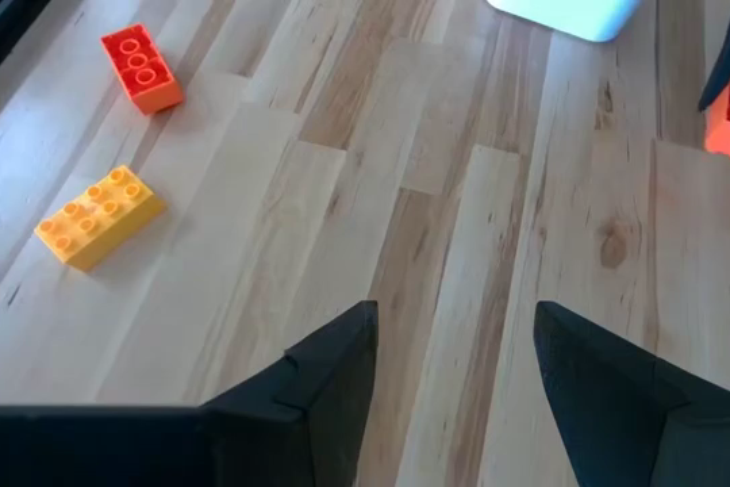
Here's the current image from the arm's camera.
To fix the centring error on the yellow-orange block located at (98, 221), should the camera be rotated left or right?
Left.
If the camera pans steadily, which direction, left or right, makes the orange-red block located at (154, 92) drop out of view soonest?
Right.
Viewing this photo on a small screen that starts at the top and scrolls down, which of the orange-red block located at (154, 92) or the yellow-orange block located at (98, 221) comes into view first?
The orange-red block.
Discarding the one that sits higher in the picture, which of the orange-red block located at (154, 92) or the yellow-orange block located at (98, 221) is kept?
The yellow-orange block.
